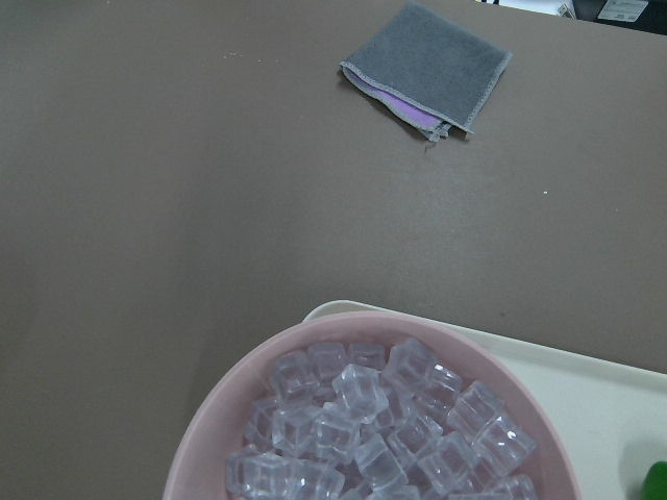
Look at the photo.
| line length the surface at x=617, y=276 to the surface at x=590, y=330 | 6 centimeters |
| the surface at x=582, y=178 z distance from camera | 43 centimeters |
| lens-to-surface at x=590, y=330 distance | 37 centimeters |
